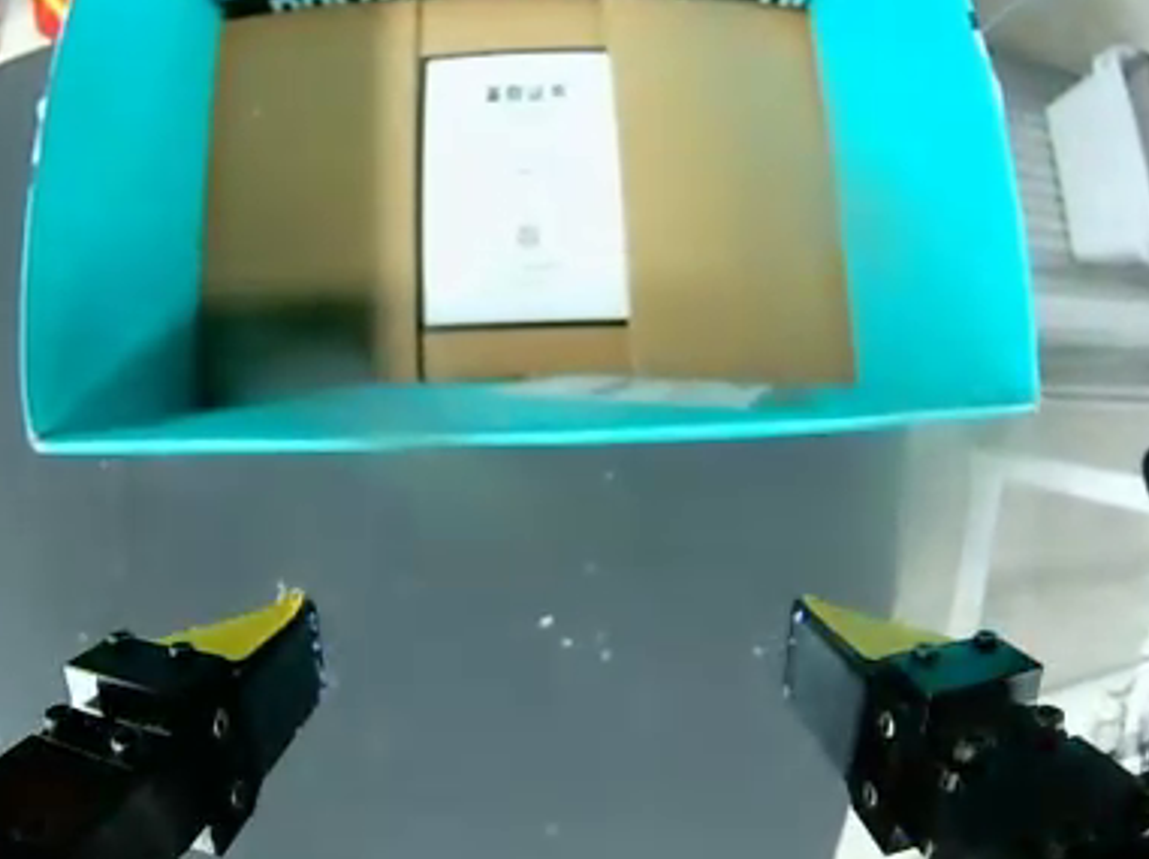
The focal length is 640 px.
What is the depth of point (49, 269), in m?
0.20
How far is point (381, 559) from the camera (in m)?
0.35
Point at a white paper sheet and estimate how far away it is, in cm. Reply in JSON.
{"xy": [523, 185], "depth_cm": 34.5}
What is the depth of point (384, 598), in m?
0.35
